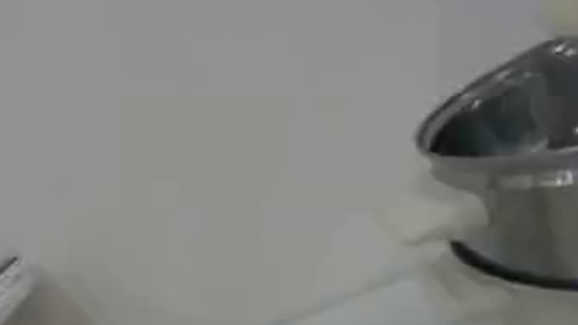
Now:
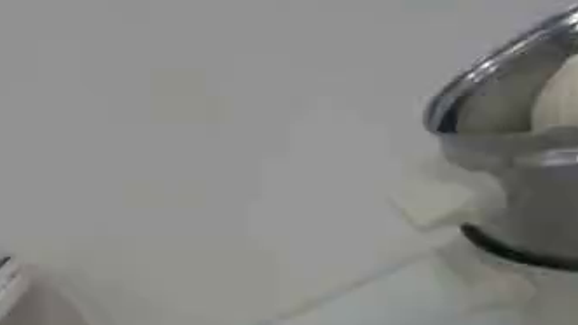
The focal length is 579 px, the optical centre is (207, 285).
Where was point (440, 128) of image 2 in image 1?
[432, 147]
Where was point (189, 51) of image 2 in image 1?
[197, 62]
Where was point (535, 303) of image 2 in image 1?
[518, 317]
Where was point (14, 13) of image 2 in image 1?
[28, 21]
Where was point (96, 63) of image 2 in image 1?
[106, 72]
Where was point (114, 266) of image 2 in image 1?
[118, 269]
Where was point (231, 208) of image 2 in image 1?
[234, 216]
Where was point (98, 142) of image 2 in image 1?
[106, 148]
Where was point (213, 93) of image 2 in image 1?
[219, 103]
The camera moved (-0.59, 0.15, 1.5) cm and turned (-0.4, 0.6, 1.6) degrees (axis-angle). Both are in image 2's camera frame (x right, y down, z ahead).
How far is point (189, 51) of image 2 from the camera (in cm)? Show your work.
Same point in image 1: (197, 62)
Lens distortion: small
Without the rotation = (197, 62) rotated by (0.4, -0.6, -1.6) degrees = (185, 58)
Disparity in y = 58 - 51 = 7 px, too small to triangulate
Depth by eye ≈ 62.7 cm
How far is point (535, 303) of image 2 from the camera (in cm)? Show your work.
Same point in image 1: (518, 317)
Lens distortion: small
Without the rotation = (518, 317) rotated by (0.4, -0.6, -1.6) degrees = (511, 304)
Disparity in x = 511 - 535 = -24 px
Pixels from centre = 511 - 207 = 304 px
Depth = (focal length * move right - pixels from centre * move ahead) / disparity = (579 * (-0.59) - 304 * 1.5) / (-24) = (-341.61 - 456) / (-24) = -797.61 / (-24) = 33.2 cm
